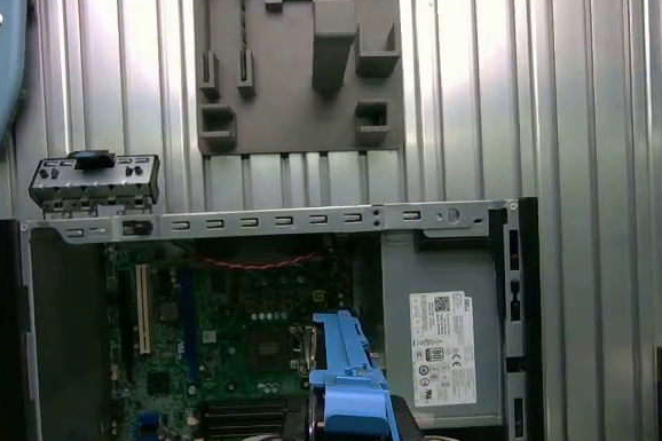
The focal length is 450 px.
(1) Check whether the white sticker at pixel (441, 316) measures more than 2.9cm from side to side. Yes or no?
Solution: Yes
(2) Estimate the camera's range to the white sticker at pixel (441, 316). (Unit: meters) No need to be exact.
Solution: Approx. 0.31m
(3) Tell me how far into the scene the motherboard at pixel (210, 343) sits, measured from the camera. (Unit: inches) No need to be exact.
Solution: Approx. 18in
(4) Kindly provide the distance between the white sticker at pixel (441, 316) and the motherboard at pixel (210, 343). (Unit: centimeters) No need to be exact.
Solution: Approx. 24cm
